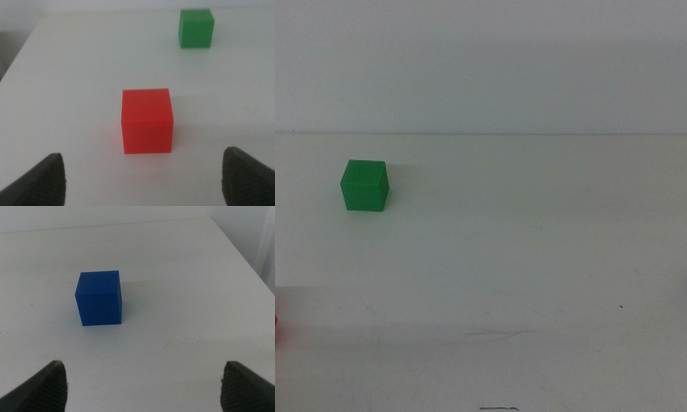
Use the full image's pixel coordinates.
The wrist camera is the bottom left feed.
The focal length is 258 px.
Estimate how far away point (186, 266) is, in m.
0.44
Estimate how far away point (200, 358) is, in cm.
28.0
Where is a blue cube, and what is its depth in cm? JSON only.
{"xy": [98, 297], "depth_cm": 30.3}
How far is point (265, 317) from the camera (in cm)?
32.5
